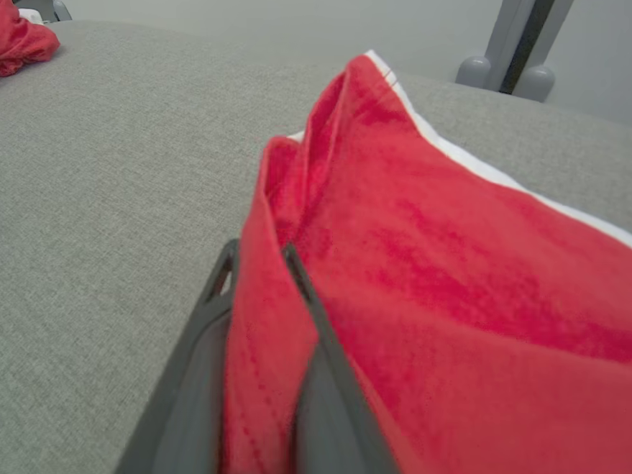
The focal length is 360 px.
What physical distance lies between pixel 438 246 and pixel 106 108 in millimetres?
257

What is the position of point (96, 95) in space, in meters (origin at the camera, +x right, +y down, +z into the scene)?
(-0.182, -0.119, 0.265)

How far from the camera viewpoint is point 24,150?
0.222 metres

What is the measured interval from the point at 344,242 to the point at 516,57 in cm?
48.5

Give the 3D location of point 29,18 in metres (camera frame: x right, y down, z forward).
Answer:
(-0.305, -0.236, 0.322)

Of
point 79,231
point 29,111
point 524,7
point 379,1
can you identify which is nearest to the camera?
point 79,231

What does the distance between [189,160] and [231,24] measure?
545 millimetres

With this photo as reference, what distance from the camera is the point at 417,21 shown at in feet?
1.631

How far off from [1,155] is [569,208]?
35.1 cm

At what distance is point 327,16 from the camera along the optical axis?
1.776 ft

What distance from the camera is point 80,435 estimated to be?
122mm

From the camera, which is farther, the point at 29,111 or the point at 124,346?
the point at 29,111

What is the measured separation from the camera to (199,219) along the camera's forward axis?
18.2 centimetres

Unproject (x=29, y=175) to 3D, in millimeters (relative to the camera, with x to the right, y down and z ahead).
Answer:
(-190, -41, 206)

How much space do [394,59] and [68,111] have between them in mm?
464

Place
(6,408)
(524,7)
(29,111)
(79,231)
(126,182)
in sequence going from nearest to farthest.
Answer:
(6,408) < (79,231) < (126,182) < (29,111) < (524,7)

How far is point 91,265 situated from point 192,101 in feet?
0.493

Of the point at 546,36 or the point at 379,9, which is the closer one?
the point at 546,36

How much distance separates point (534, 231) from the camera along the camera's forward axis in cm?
15.5

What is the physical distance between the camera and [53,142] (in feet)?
0.746

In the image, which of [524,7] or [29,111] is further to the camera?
[524,7]

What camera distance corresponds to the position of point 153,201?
0.190 m

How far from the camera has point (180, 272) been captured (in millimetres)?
162
